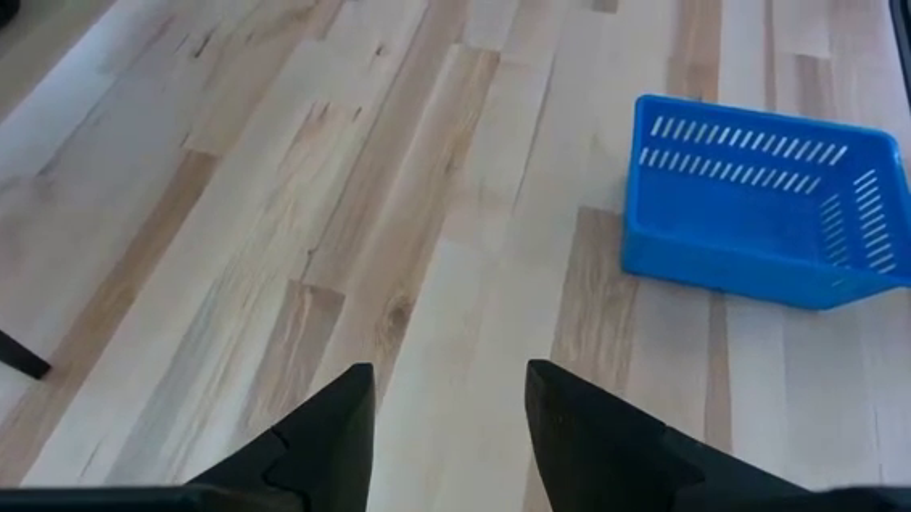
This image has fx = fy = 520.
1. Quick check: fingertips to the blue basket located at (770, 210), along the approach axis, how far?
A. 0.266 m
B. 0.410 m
A
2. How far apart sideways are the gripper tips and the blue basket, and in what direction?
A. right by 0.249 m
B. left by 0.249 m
A
